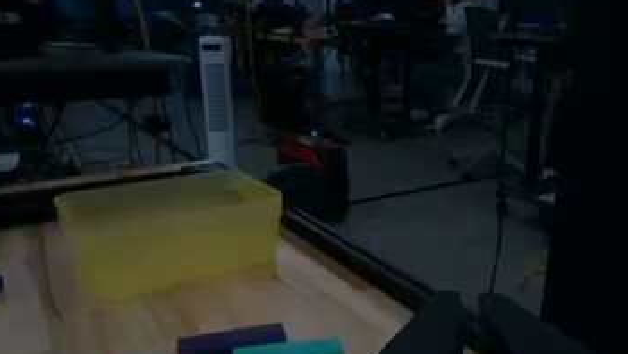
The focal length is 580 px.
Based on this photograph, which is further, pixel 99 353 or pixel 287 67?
pixel 287 67

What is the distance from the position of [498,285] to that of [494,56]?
1759 mm

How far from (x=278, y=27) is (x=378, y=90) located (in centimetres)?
91.2

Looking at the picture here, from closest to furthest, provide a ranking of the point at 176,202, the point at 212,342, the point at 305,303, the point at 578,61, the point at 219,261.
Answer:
the point at 212,342
the point at 305,303
the point at 219,261
the point at 176,202
the point at 578,61

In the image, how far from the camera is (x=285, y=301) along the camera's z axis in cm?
50.8

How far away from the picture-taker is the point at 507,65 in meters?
3.40

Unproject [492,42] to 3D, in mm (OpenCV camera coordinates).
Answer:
(1086, -820, 3458)

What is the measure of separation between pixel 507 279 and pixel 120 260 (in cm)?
205.2

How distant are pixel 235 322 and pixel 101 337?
0.10 metres

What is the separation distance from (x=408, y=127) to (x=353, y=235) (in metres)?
1.96

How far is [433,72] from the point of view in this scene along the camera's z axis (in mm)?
4381

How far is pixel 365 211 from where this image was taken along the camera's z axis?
3.19m

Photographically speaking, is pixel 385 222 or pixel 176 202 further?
pixel 385 222

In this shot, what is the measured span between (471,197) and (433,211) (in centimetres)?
36.3

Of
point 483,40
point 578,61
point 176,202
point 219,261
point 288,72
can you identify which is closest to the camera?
point 219,261

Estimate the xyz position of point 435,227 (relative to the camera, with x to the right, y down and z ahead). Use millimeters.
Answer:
(623, 260, 2910)

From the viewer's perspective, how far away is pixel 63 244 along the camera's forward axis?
655mm

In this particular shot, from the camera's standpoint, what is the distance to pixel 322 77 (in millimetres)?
4755

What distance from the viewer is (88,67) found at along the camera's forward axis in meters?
1.06

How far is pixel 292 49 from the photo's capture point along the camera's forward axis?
4693mm

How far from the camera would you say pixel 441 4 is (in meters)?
4.34

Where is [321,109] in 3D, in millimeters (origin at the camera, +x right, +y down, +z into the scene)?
(75, -514, 4620)

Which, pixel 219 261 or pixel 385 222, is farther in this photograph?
pixel 385 222
